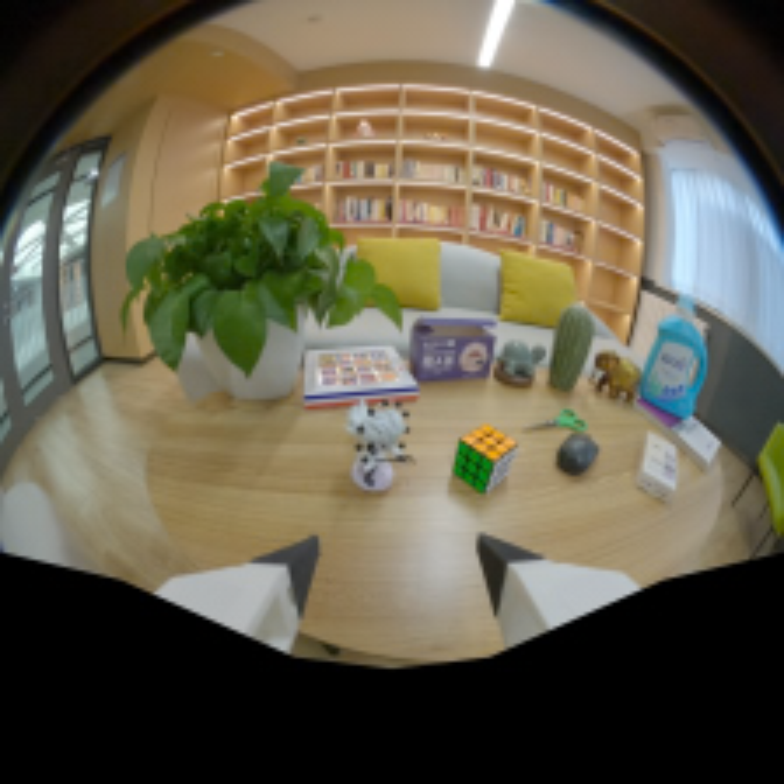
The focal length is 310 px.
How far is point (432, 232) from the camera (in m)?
2.314
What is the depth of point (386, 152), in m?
2.048
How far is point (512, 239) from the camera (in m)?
2.142
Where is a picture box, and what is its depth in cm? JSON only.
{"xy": [358, 372], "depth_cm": 54.4}
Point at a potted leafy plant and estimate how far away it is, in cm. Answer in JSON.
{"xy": [253, 299], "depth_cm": 31.2}
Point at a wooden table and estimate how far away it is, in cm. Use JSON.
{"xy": [211, 509], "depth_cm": 28.7}
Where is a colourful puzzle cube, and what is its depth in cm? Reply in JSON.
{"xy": [484, 460], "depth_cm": 32.1}
